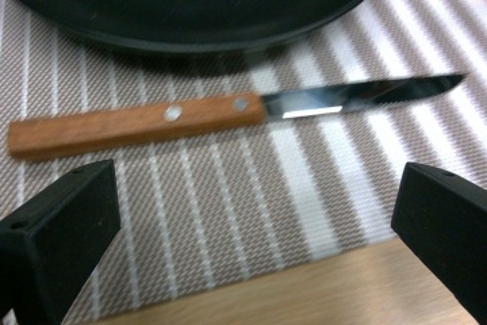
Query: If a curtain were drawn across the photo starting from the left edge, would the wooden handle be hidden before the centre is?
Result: Yes
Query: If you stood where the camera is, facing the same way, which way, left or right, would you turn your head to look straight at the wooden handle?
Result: Left
